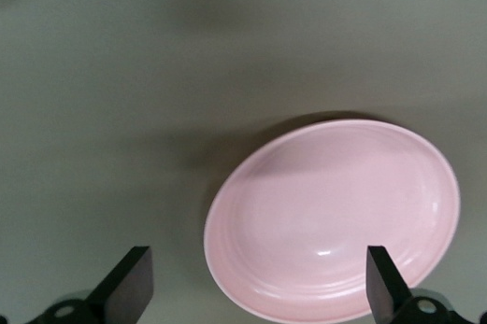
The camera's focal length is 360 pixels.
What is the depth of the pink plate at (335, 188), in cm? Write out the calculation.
Actual span ≈ 19.4 cm
Opposite edges: (220, 286), (442, 154)
Apparent span = √((442 - 220)² + (286 - 154)²) = 258 px
Distance from the camera = focal length × actual span / apparent span = 360 × 19.4 / 258 = 27.1 cm
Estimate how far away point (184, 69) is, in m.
0.23
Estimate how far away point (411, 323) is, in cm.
9.6
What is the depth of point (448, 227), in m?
0.29
